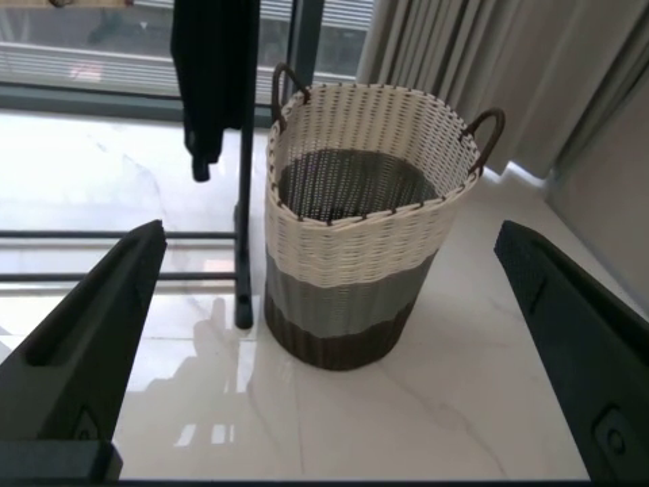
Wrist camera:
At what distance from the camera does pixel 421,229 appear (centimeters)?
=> 67.9 cm
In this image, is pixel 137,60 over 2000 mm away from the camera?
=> no
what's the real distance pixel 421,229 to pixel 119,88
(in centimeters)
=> 125.7 cm
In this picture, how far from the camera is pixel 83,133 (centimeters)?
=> 137.2 cm
